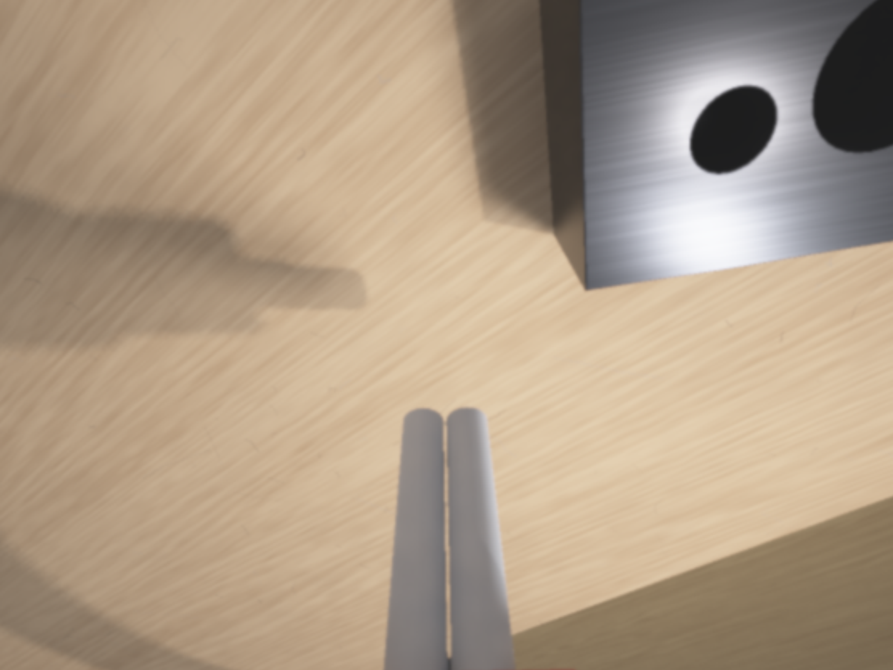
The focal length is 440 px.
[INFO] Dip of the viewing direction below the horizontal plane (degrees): 55
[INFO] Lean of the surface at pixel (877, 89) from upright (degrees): 0
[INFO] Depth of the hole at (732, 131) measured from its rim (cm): 2.0
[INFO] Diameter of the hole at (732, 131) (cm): 2.3
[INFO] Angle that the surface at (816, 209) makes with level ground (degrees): 0
